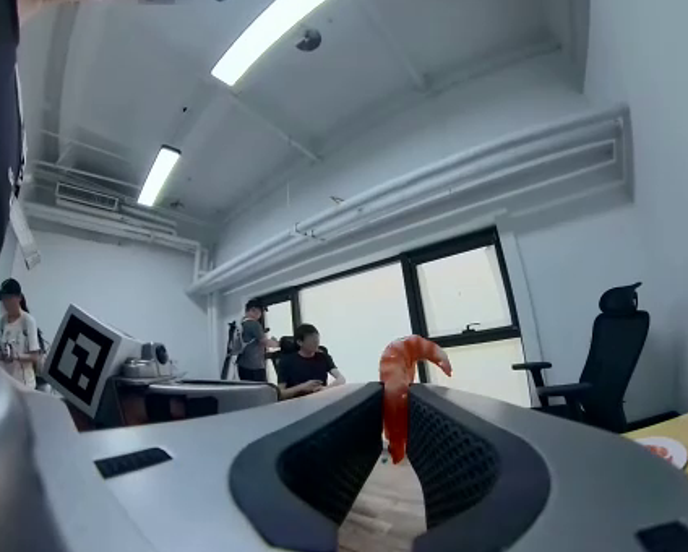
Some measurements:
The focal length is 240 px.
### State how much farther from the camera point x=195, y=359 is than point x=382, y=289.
Looks like 1.27m.

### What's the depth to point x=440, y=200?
Estimated at 1.85m.

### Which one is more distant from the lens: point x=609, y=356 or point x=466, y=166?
Probably point x=466, y=166.

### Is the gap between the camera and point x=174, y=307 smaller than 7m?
yes

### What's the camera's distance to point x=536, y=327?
Estimated at 1.32m.

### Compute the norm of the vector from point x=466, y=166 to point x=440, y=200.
Close to 0.47m.

